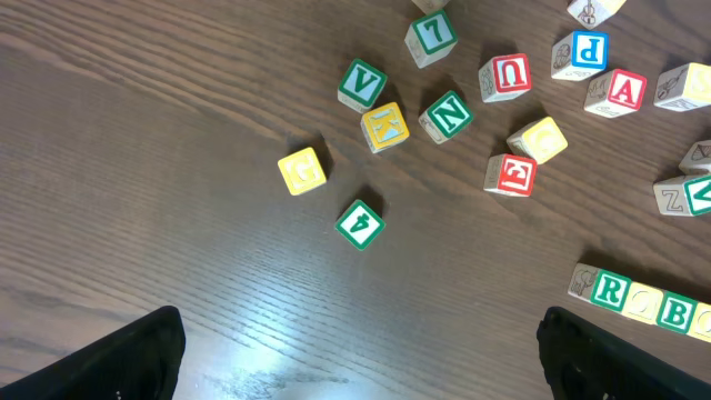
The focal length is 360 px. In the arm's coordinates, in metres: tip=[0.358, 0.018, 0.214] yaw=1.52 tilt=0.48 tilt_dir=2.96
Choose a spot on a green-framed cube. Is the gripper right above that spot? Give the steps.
Green-framed cube: at (359, 226)
Going straight down, the gripper lands at: (339, 243)
Error right in the image: about 0.015 m
Error up in the image: about 0.017 m
Image right, in the arm's axes = (cos(yaw), sin(yaw)) = (cos(1.52), sin(1.52)) = (0.051, 0.999)
Image up, in the arm's axes = (-sin(yaw), cos(yaw)) = (-0.999, 0.051)
Move = error right * image right + error up * image up = 0.015 * (0.051, 0.999) + 0.017 * (-0.999, 0.051) = (-0.016, 0.016) m
Goal = tip + move = (0.358, 0.018) + (-0.016, 0.016) = (0.342, 0.034) m
Distance to move = sqrt((-0.016)^2 + 0.016^2) = 0.023 m
Lined up (within 0.02 m)? 0.023 >= 0.02, so no
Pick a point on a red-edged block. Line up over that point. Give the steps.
Red-edged block: at (509, 179)
Going straight down, the gripper lands at: (339, 243)
Error right in the image: about 0.136 m
Error up in the image: about 0.056 m
Image right, in the arm's axes = (cos(yaw), sin(yaw)) = (cos(1.52), sin(1.52)) = (0.051, 0.999)
Image up, in the arm's axes = (-sin(yaw), cos(yaw)) = (-0.999, 0.051)
Move = error right * image right + error up * image up = 0.136 * (0.051, 0.999) + 0.056 * (-0.999, 0.051) = (-0.049, 0.139) m
Goal = tip + move = (0.358, 0.018) + (-0.049, 0.139) = (0.309, 0.157) m
Distance to move = sqrt((-0.049)^2 + 0.139^2) = 0.147 m
Lined up already (within 0.02 m)? 0.147 >= 0.02, so no
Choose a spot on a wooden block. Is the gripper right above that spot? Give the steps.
Wooden block: at (616, 90)
Going straight down, the gripper lands at: (339, 243)
Error right in the image: about 0.227 m
Error up in the image: about 0.132 m
Image right, in the arm's axes = (cos(yaw), sin(yaw)) = (cos(1.52), sin(1.52)) = (0.051, 0.999)
Image up, in the arm's axes = (-sin(yaw), cos(yaw)) = (-0.999, 0.051)
Move = error right * image right + error up * image up = 0.227 * (0.051, 0.999) + 0.132 * (-0.999, 0.051) = (-0.120, 0.234) m
Goal = tip + move = (0.358, 0.018) + (-0.120, 0.234) = (0.238, 0.252) m
Distance to move = sqrt((-0.120)^2 + 0.234^2) = 0.263 m
Lined up (within 0.02 m)? 0.263 >= 0.02, so no
